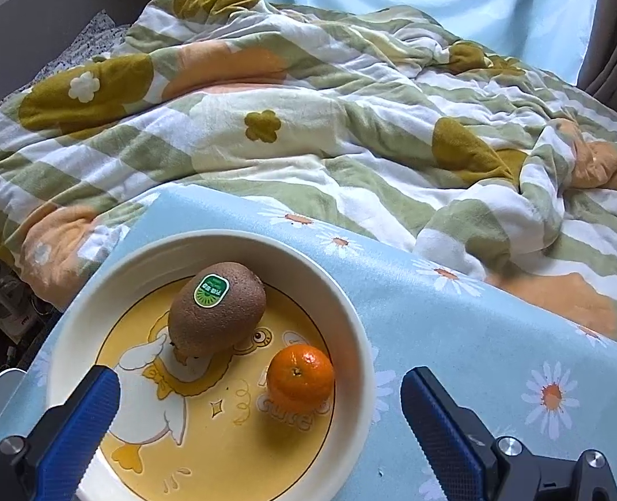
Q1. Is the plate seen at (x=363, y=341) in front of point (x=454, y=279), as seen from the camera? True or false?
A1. True

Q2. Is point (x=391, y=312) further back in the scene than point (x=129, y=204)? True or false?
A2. False

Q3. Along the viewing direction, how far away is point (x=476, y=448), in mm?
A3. 70

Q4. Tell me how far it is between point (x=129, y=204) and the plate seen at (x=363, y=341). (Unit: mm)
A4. 521

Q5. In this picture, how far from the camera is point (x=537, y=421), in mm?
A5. 181

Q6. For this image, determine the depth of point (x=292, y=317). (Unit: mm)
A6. 222

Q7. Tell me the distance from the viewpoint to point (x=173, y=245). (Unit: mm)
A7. 226

